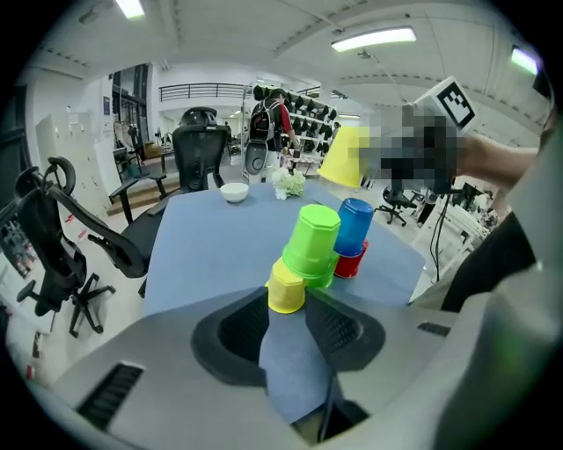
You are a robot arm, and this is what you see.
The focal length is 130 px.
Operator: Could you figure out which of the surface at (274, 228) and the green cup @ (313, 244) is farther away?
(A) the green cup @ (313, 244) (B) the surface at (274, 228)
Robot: B
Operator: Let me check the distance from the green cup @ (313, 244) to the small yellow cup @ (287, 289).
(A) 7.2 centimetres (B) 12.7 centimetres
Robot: A
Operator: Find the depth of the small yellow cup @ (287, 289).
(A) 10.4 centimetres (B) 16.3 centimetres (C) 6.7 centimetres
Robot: B
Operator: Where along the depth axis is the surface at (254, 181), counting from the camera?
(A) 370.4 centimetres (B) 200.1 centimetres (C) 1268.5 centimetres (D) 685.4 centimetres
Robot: B
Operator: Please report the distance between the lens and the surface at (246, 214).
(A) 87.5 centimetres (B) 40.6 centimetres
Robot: B
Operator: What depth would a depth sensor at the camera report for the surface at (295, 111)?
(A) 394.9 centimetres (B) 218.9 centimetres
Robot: B
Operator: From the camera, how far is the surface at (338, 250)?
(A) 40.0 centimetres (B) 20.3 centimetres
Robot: B
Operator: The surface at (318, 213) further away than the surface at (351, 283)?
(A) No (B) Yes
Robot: A
